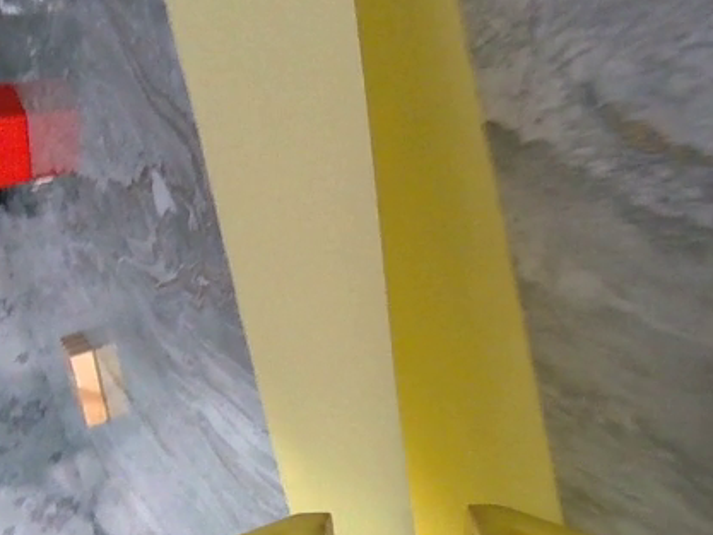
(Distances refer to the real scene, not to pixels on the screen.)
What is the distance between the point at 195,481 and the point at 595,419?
0.866 ft

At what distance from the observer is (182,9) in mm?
191

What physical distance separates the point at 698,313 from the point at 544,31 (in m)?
0.045

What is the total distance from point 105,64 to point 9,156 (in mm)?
202

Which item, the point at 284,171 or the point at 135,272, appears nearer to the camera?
the point at 284,171

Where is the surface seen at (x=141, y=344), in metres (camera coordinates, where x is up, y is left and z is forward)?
(-0.039, 0.107, 0.337)

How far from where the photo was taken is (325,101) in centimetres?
14.3

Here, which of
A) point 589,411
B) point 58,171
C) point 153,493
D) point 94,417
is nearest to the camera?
point 589,411

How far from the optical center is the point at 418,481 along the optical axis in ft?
0.492

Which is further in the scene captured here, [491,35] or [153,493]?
[153,493]

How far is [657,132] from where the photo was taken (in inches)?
3.32

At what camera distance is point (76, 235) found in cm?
39.3

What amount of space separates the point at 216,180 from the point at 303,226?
50 millimetres

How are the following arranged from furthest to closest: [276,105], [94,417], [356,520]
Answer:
1. [94,417]
2. [356,520]
3. [276,105]

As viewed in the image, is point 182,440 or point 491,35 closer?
point 491,35

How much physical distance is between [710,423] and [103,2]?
0.778 ft

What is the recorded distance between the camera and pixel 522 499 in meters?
0.123

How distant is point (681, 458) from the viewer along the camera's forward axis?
0.309 ft

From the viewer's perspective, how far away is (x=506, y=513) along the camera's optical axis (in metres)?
0.085

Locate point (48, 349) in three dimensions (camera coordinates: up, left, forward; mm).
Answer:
(-77, 288, 638)

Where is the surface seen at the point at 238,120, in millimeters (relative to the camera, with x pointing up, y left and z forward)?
(39, 31, 180)

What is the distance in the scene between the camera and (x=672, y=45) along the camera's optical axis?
80 millimetres

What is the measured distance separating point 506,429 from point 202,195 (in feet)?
0.439
